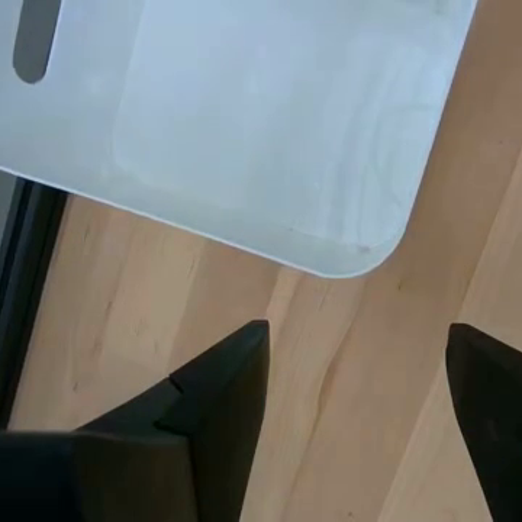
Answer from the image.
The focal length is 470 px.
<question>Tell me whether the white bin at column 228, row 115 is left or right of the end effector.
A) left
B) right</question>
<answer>A</answer>
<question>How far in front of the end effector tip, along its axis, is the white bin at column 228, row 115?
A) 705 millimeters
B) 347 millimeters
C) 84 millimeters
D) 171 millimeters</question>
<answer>D</answer>
